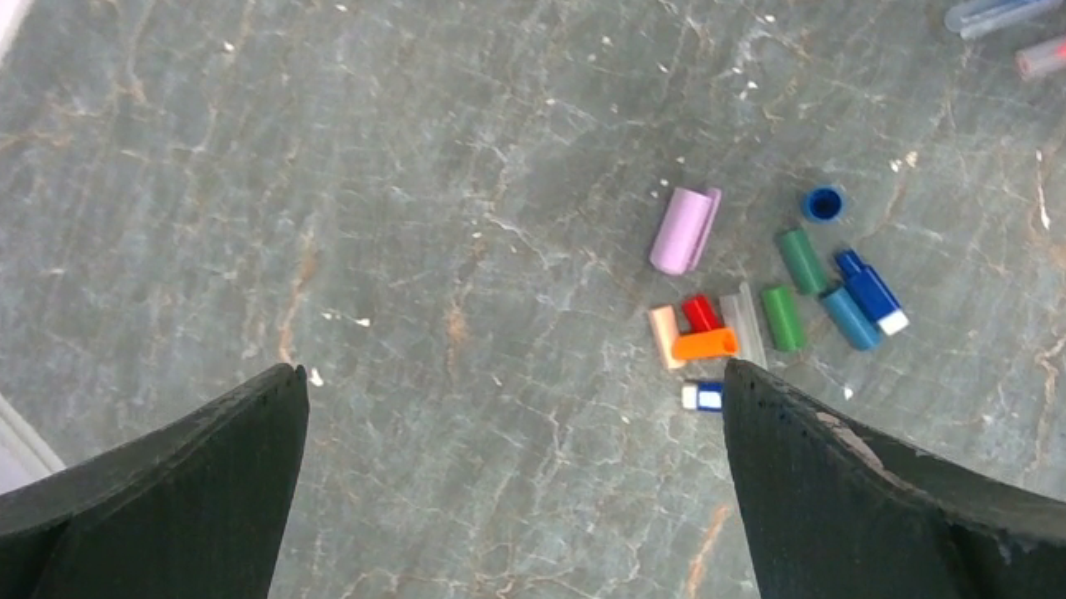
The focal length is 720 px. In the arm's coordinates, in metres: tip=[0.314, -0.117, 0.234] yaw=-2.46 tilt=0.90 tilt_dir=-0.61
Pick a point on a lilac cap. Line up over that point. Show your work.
Lilac cap: at (677, 249)
Spot straight below the gripper: (662, 310)
Offset right in the image ≈ 0.008 m
Offset up in the image ≈ 0.029 m
Image right, in the arm's axes = (cos(yaw), sin(yaw)) = (cos(-2.46), sin(-2.46)) = (-0.777, -0.630)
Image up, in the arm's axes = (-sin(yaw), cos(yaw)) = (0.630, -0.777)
Move = offset right × image right + offset up × image up = 0.008 × (-0.777, -0.630) + 0.029 × (0.630, -0.777) = (0.012, -0.028) m
Goal = tip + move = (0.314, -0.117) + (0.012, -0.028) = (0.326, -0.145) m
Distance to move = √(0.012² + (-0.028)²) = 0.030 m
Lined up before moving (within 0.02 m)? 0.030 ≥ 0.02, so no
